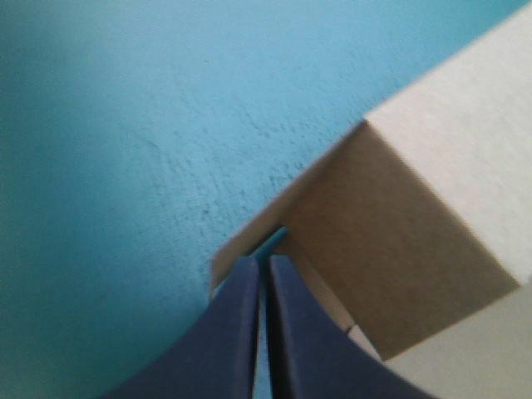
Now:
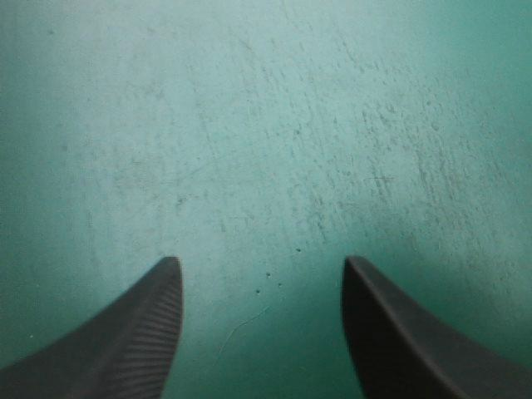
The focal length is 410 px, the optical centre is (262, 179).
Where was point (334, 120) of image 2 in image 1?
[241, 192]
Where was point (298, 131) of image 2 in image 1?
[206, 211]
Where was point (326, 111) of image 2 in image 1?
[232, 185]
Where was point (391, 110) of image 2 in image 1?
[299, 167]
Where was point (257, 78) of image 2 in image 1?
[164, 171]
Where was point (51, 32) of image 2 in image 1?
out of view
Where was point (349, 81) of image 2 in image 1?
[254, 150]
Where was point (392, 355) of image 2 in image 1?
on the gripper
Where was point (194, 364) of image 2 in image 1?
out of view
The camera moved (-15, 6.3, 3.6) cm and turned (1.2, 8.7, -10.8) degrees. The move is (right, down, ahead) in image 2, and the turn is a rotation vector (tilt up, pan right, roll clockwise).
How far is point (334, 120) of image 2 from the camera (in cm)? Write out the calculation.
In image 1: (241, 192)
Lens distortion: small
Without the rotation = (241, 192) rotated by (-1.2, -8.7, 10.8) degrees = (175, 191)
Parallax in x = 175 - 334 = -159 px
Pixels from centre = 175 - 262 = -87 px
Depth = (focal length × move right - pixels from centre × move ahead) / parallax = (410 × (-15) - (-87) × 3.6) / (-159) = (-6150 - (-313.2)) / (-159) = -5836.8 / (-159) = 36.7 cm
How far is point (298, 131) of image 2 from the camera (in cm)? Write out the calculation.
In image 1: (206, 211)
Lens distortion: small
Without the rotation = (206, 211) rotated by (-1.2, -8.7, 10.8) degrees = (135, 203)
Parallax in x = 135 - 298 = -163 px
Pixels from centre = 135 - 262 = -127 px
Depth = (focal length × move right - pixels from centre × move ahead) / parallax = (410 × (-15) - (-127) × 3.6) / (-163) = (-6150 - (-457.2)) / (-163) = -5692.8 / (-163) = 34.9 cm
